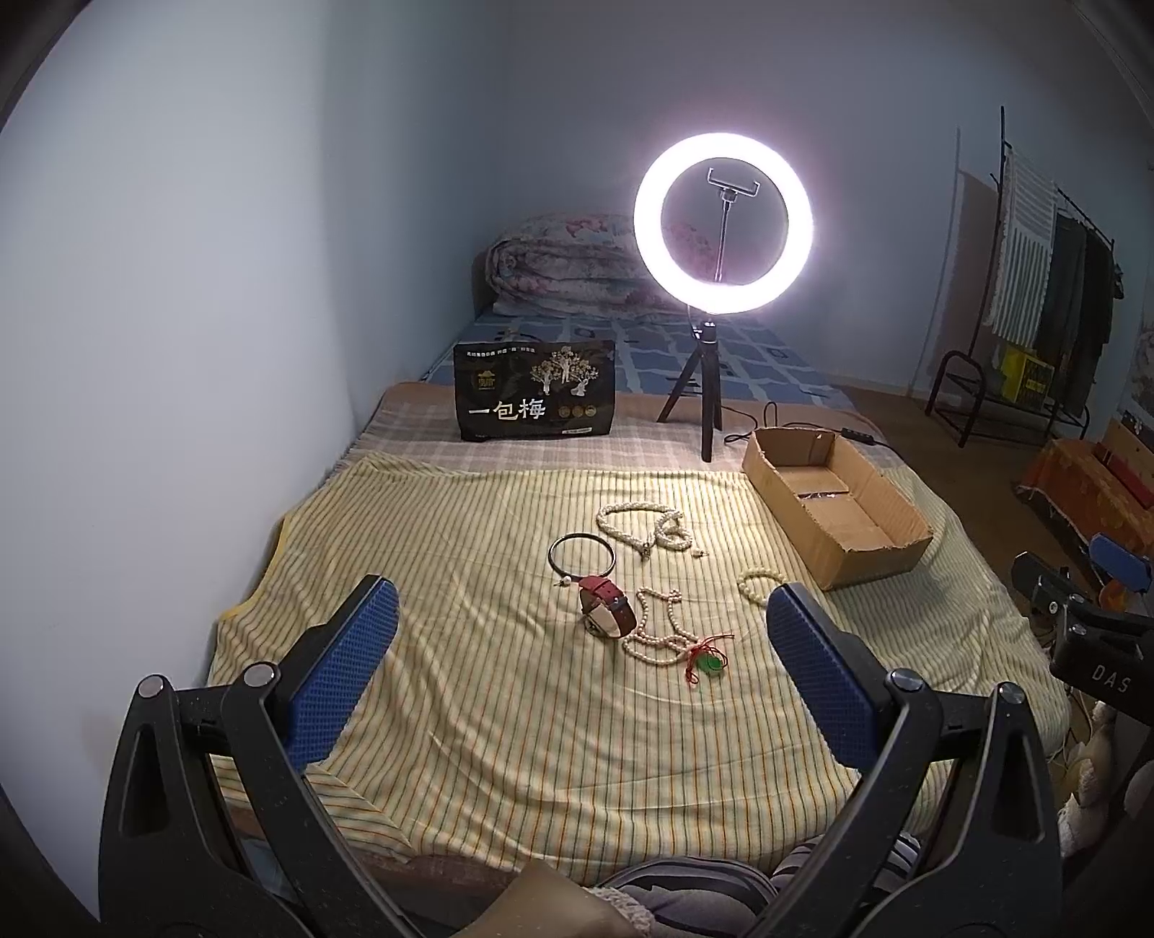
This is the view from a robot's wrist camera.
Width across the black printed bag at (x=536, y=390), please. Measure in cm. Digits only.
14.6

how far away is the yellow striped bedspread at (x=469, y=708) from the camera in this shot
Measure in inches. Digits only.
12.1

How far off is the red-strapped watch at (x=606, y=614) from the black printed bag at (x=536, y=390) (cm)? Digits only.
37.3

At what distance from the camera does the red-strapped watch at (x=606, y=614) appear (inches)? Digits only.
14.1

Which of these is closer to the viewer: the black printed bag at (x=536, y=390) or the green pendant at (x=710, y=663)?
green pendant

